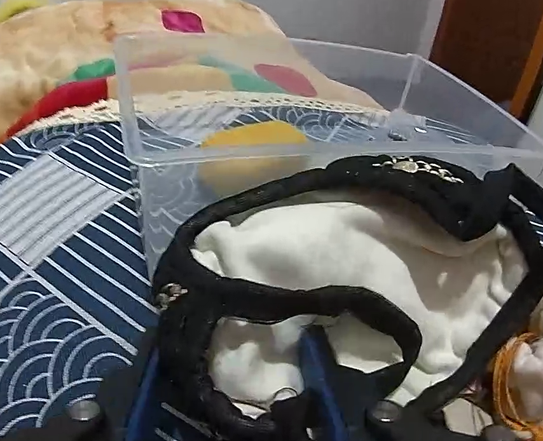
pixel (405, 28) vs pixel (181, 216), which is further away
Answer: Pixel (405, 28)
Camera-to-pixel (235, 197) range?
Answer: 12.6 centimetres
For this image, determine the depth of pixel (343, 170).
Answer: 12.5 centimetres
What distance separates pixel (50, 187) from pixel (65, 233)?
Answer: 4.5 centimetres
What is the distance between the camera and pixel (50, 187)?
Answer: 20.5 centimetres
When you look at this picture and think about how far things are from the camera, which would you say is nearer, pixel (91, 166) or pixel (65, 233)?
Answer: Pixel (65, 233)
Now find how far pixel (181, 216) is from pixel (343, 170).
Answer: 5.8 centimetres
